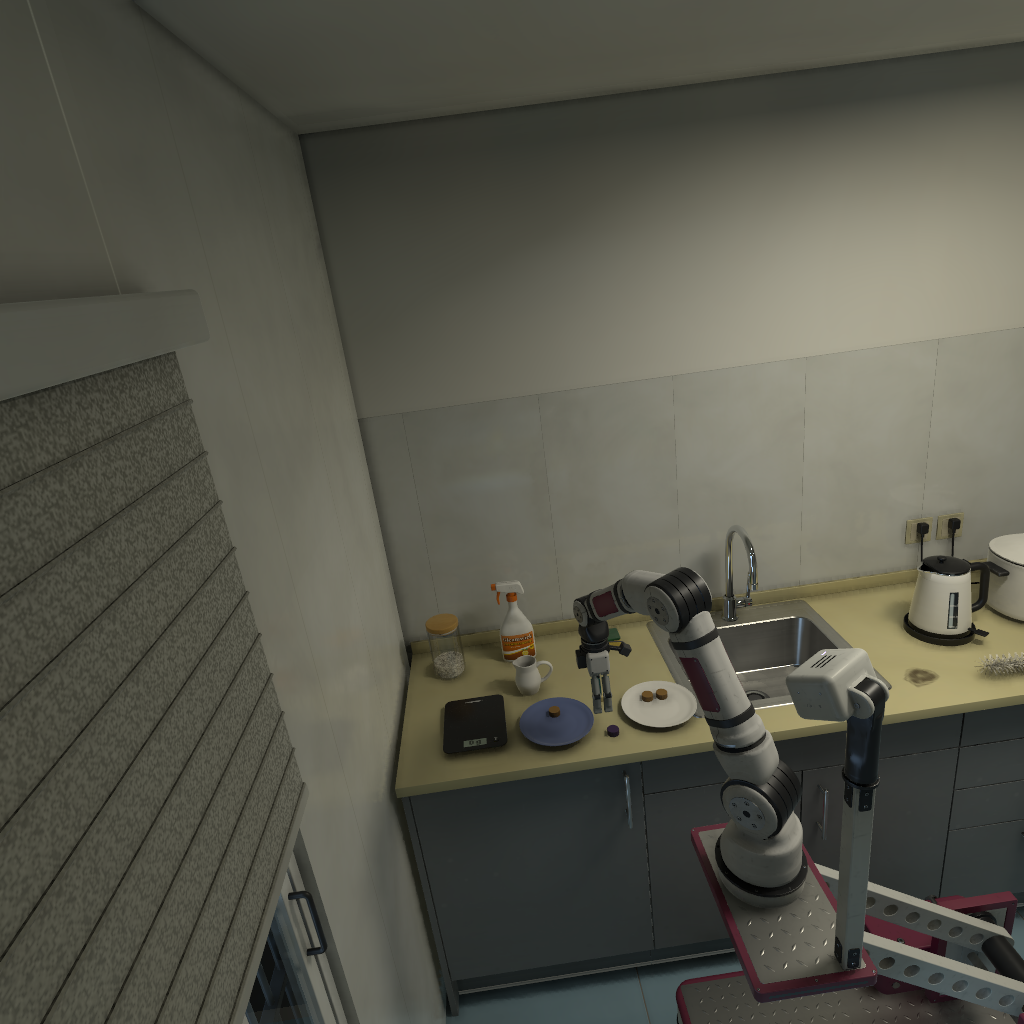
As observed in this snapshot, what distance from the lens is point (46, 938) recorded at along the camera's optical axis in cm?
46.2

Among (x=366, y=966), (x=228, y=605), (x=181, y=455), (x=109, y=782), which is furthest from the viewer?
(x=366, y=966)

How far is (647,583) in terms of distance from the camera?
4.136 ft

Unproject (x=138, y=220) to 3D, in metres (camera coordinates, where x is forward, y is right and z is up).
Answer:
(0.778, -0.435, 0.340)

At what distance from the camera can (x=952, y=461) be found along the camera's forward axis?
2.12 meters

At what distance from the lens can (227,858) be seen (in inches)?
29.17

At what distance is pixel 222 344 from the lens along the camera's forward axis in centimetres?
98.4

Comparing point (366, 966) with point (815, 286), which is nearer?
point (366, 966)

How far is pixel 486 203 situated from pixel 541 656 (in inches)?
52.45

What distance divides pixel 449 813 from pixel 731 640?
103.3 centimetres

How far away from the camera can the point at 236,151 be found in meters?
1.18

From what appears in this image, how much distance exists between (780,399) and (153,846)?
6.308 ft

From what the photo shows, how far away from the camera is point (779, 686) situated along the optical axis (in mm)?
2096

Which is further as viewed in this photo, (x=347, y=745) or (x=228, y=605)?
(x=347, y=745)

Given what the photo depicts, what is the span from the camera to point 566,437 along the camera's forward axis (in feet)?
6.60

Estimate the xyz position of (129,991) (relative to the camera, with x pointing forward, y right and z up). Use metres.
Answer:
(0.542, -0.311, -0.390)

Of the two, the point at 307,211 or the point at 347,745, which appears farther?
the point at 307,211

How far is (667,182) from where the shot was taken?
5.876ft

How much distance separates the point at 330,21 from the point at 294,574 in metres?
0.86

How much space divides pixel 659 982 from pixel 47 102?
2451mm

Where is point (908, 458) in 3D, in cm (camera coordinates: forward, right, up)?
(211.2, 125.4, 16.9)

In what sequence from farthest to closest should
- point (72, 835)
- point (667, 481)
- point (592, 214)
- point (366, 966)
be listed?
point (667, 481), point (592, 214), point (366, 966), point (72, 835)

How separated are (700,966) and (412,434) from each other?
1.85 m
